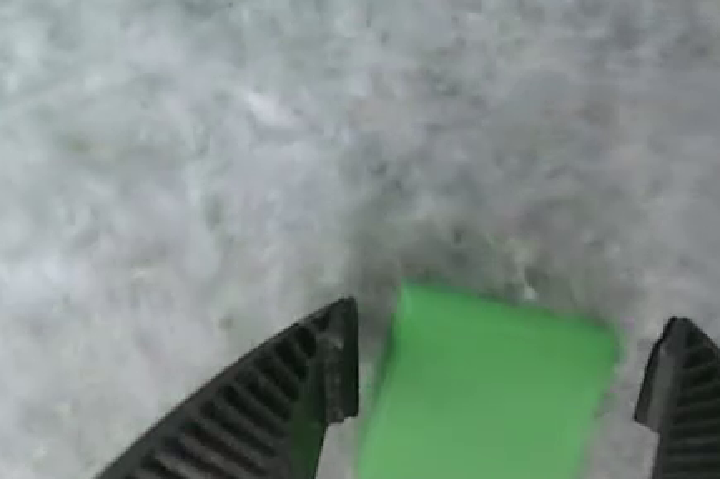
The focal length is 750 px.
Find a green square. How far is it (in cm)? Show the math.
Position in the image: (491, 388)
Edges: (378, 378), (590, 430)
Span in pixels = sqrt((590 - 378)**2 + (430 - 378)**2) = 218 px
True span ~ 3.5 cm
Depth = focal length * true span / span in pixels = 750 * 3.5 / 218 = 12.0 cm
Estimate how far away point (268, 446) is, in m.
0.09
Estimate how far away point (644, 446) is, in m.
0.13
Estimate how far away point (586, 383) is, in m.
0.12
